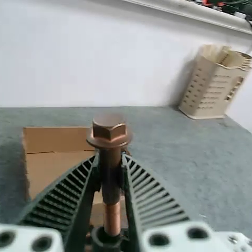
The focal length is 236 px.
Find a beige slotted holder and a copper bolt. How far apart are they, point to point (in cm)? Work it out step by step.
Beige slotted holder: pixel (214, 81), depth ≈ 63.5 cm
Copper bolt: pixel (110, 133), depth ≈ 10.8 cm
Difference in the image plane ≈ 30.1 cm
Depth difference = 63.5 - 10.8 = 52.7 cm
Straight-line distance = sqrt(difference in the image plane^2 + depth difference^2) = sqrt(30.1^2 + 52.7^2) = 60.7 cm
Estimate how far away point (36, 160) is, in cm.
37.5
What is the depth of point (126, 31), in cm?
51.4
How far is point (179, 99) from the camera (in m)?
0.71
